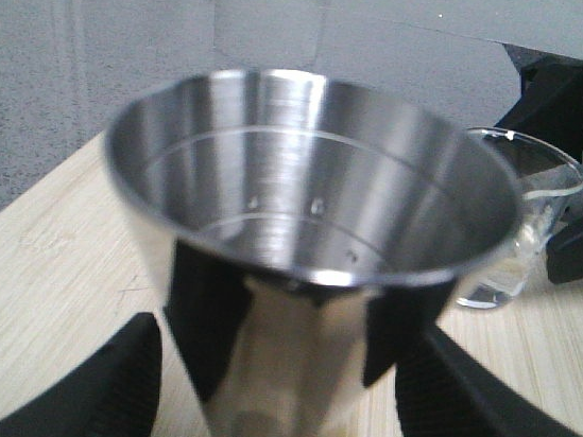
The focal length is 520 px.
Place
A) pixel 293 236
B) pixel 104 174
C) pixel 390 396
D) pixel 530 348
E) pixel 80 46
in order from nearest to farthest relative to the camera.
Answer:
pixel 293 236 < pixel 390 396 < pixel 530 348 < pixel 104 174 < pixel 80 46

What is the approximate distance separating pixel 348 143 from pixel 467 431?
0.182 ft

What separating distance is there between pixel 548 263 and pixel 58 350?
17.9cm

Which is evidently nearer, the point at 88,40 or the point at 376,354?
the point at 376,354

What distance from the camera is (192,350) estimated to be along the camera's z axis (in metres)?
0.074

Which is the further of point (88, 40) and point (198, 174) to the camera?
point (88, 40)

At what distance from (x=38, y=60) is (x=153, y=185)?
36.0 centimetres

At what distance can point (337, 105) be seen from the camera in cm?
10.2

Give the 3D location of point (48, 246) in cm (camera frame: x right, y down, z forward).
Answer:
(-9.6, 1.1, 20.6)

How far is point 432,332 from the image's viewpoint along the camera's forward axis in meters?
0.103

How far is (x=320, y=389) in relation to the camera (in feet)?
0.226

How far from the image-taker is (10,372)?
160 millimetres

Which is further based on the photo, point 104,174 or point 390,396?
point 104,174

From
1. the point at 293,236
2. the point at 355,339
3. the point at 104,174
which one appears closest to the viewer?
the point at 355,339

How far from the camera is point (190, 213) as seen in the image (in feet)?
0.335

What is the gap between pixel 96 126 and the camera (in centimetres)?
32.5

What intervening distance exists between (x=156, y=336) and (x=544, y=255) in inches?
8.41

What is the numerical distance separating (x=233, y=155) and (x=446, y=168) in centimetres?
4.1

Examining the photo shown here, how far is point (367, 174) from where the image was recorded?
107 millimetres

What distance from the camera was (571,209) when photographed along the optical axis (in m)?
0.324

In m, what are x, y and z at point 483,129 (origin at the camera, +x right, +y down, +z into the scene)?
(0.085, -0.040, 0.234)

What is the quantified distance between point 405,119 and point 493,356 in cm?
13.6

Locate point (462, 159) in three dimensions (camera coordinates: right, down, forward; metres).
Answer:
(0.030, -0.010, 0.091)
